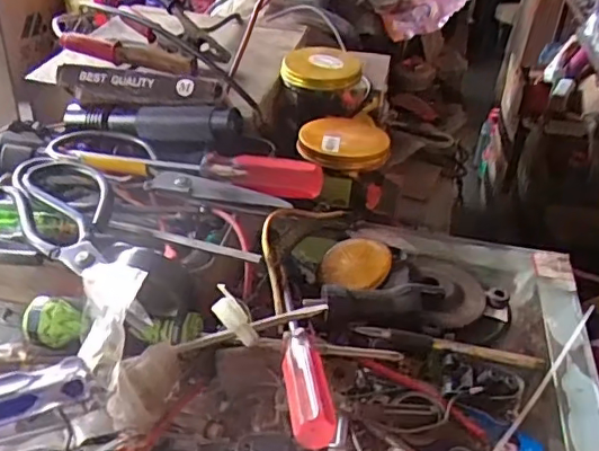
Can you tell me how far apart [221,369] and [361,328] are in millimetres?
98

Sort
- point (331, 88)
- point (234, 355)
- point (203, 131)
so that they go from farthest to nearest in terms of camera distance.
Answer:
point (331, 88) > point (203, 131) > point (234, 355)

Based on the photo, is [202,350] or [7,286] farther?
[7,286]

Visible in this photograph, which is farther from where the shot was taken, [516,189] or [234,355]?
[516,189]

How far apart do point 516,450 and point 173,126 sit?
0.350 meters

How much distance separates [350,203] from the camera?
0.575 m

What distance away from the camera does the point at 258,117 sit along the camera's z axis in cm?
58.8

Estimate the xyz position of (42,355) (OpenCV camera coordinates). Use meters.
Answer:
(-0.157, 0.079, 0.384)

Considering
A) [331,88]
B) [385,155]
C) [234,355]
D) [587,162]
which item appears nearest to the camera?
[234,355]

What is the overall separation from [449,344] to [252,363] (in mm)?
137

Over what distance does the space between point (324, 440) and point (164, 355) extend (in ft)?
0.341

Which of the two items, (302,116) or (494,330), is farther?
(302,116)

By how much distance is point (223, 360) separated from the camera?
0.374 meters

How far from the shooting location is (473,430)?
38.4cm

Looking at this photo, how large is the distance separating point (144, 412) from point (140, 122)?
0.884 feet

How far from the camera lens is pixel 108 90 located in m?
0.524

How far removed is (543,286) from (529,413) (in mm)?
148

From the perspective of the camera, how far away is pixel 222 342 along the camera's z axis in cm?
37.1

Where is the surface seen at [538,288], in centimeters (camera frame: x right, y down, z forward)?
(19.7, 5.1, 51.7)

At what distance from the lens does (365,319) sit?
42.6cm

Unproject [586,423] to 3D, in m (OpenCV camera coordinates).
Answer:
(0.186, 0.128, 0.408)

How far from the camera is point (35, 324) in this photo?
14.84 inches

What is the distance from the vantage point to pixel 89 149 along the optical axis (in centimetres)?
51.9
